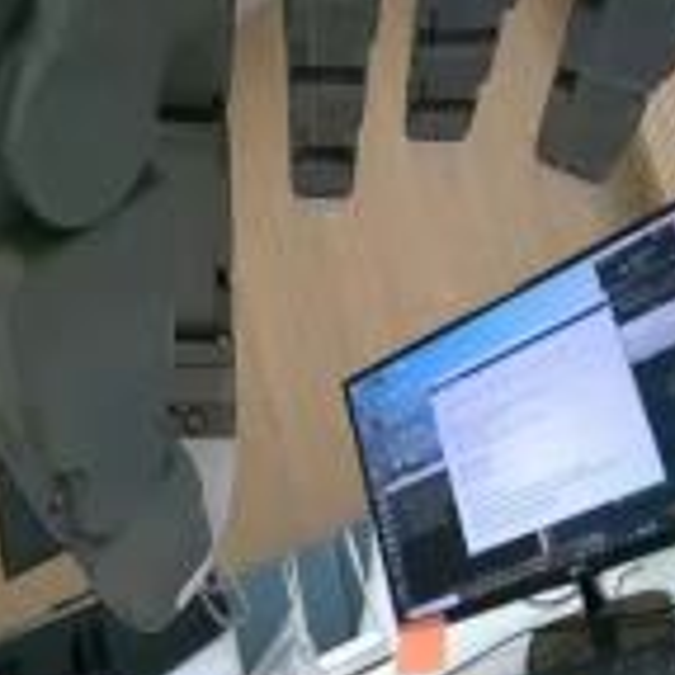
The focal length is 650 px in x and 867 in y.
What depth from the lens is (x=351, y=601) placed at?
7.814ft

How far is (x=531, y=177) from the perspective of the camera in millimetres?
2701

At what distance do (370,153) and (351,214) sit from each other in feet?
0.720

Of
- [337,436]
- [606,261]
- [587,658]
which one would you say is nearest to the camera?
[587,658]

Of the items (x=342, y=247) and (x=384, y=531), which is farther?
(x=342, y=247)

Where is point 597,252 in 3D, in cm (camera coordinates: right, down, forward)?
(36.8, -9.0, 94.8)

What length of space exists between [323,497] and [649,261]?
83.67 inches

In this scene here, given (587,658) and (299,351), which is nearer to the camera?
(587,658)

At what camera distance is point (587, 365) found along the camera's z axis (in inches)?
36.66

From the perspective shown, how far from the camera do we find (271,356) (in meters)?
2.997

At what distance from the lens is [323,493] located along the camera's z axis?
288.6 centimetres

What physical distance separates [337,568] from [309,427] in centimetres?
61.8

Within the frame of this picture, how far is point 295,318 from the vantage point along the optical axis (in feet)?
9.747

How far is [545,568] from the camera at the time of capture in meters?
0.919

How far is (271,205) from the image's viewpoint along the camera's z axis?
9.996 ft

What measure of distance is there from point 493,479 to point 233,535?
7.341 ft

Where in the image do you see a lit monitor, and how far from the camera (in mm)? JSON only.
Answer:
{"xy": [573, 417], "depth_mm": 929}

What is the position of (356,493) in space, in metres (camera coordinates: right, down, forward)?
(0.078, 0.517, 2.843)
